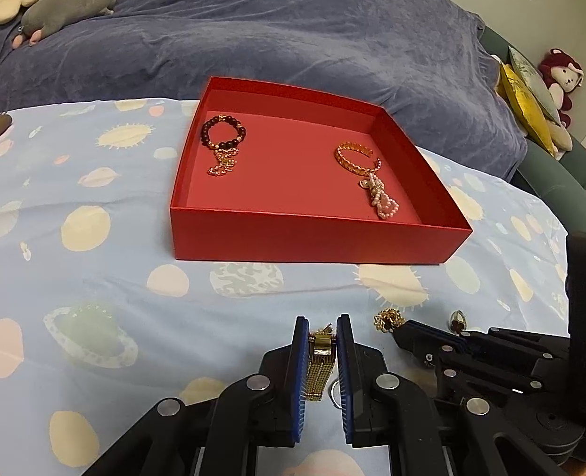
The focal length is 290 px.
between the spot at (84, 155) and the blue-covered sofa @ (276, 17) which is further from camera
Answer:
blue-covered sofa @ (276, 17)
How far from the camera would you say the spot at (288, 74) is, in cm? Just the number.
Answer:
70.3
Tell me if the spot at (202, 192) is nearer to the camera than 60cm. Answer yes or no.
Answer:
yes
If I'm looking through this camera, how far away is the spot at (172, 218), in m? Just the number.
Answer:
0.164
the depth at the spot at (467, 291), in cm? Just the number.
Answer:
24.8
